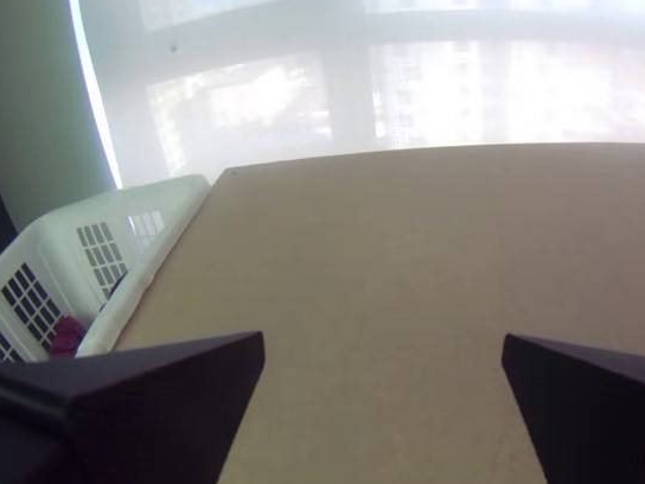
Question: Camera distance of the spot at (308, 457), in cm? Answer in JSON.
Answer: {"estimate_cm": 20.5}

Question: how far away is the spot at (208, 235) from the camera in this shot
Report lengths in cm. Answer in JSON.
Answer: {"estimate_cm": 43.9}

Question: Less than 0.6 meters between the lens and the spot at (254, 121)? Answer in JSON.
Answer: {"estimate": false}

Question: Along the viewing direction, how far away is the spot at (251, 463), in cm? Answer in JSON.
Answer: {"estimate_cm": 20.7}

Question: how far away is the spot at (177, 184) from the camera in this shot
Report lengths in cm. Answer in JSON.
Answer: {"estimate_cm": 56.6}

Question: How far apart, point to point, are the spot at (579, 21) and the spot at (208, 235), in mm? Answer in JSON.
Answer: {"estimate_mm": 710}

